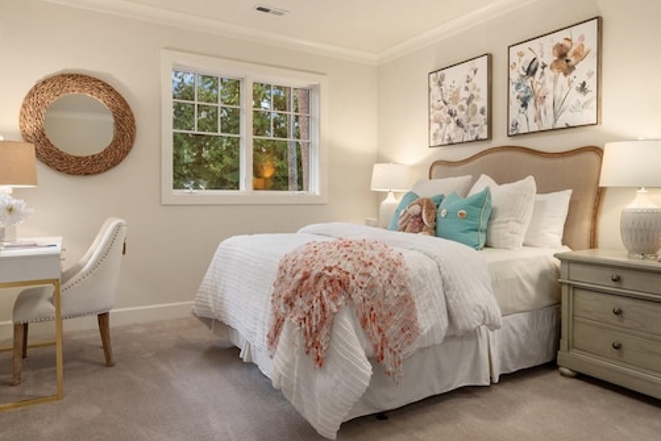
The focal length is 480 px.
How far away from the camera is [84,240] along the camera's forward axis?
3757mm

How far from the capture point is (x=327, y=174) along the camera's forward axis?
4.93m

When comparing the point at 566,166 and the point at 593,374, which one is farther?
the point at 566,166

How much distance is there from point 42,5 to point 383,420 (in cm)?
373

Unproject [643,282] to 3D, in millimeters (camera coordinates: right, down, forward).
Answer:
(1562, 308, 2354)

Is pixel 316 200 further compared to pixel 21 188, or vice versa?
pixel 316 200

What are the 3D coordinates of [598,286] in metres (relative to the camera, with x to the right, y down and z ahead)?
(1.45, 0.35, 2.55)

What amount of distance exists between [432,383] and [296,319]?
83 cm

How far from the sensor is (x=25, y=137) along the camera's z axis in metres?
3.53

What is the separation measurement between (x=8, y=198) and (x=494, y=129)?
11.0ft

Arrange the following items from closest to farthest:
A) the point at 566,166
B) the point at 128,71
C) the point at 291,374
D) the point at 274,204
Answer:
the point at 291,374
the point at 566,166
the point at 128,71
the point at 274,204

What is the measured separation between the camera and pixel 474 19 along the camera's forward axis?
3.96 m

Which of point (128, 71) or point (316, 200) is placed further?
point (316, 200)

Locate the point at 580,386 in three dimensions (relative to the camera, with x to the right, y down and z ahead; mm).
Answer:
(1356, 900, 2581)

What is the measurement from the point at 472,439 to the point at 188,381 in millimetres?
1546

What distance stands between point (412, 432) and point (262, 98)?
3481 mm

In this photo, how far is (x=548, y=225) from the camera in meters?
3.10

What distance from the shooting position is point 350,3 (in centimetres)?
378

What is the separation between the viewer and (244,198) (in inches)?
176

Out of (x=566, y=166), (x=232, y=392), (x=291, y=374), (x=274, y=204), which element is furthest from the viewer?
(x=274, y=204)

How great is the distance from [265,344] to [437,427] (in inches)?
34.3

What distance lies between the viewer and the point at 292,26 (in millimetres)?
4287

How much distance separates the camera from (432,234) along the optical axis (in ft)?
10.4
